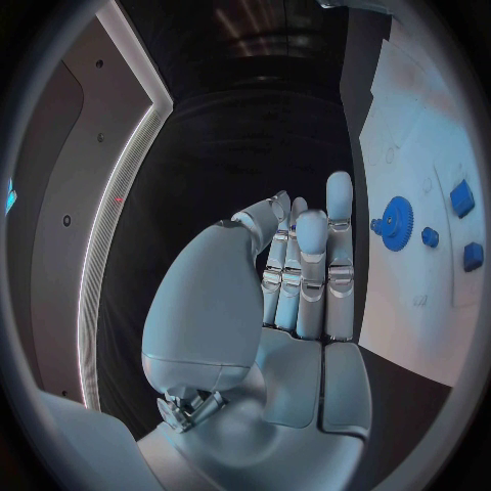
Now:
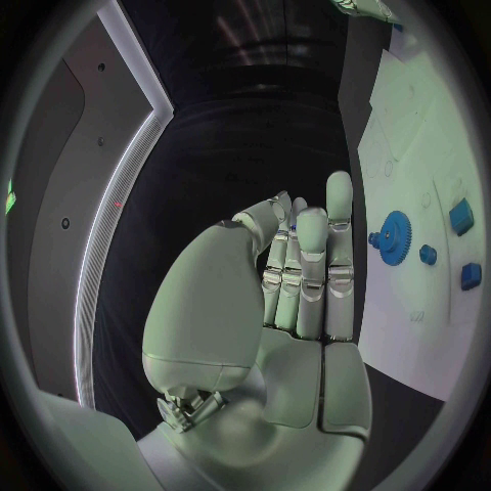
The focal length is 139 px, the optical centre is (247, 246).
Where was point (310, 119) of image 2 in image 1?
[311, 109]
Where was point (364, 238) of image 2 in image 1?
[366, 225]
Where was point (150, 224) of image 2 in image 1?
[152, 218]
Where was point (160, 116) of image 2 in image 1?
[159, 109]
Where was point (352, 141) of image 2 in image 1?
[354, 130]
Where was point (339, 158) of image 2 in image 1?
[340, 147]
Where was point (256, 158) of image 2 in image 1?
[257, 148]
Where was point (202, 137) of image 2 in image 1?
[202, 130]
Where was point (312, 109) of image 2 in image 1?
[313, 100]
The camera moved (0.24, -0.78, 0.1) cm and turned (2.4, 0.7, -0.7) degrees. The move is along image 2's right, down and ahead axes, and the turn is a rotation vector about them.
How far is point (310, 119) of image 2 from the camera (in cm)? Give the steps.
Same point in image 1: (311, 109)
Lens distortion: too large to triangulate
Estimated depth ≈ 75.5 cm
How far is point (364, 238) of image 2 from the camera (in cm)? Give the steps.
Same point in image 1: (366, 225)
Lens distortion: too large to triangulate
Estimated depth ≈ 22.0 cm
